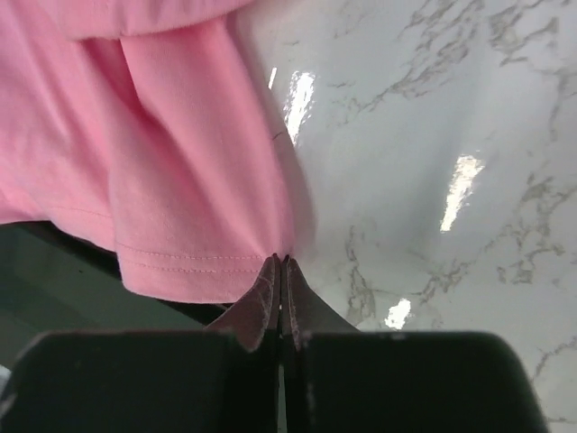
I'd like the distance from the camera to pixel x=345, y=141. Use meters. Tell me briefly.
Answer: Measured from the camera, pixel x=345, y=141 is 0.142 m away.
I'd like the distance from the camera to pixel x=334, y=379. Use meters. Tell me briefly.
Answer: Measured from the camera, pixel x=334, y=379 is 0.031 m away.
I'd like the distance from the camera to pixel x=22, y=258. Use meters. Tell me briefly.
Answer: Measured from the camera, pixel x=22, y=258 is 0.222 m away.
